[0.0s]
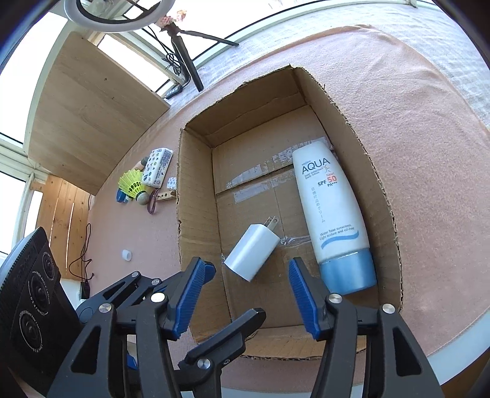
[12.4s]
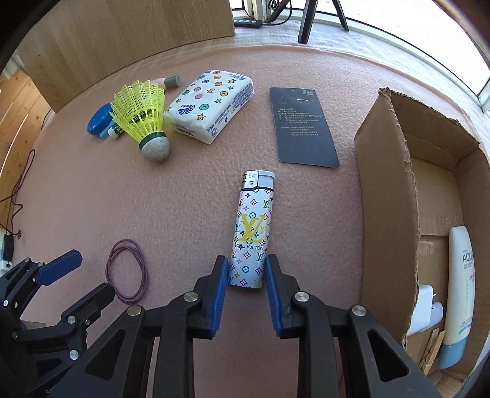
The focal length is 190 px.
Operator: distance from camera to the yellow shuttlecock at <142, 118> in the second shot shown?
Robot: Looking through the camera, the yellow shuttlecock at <142, 118> in the second shot shown is about 13.4cm away.
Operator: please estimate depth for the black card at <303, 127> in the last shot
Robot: The black card at <303, 127> in the last shot has a depth from the camera of 14.9cm.
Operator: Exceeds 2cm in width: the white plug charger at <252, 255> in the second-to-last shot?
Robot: yes
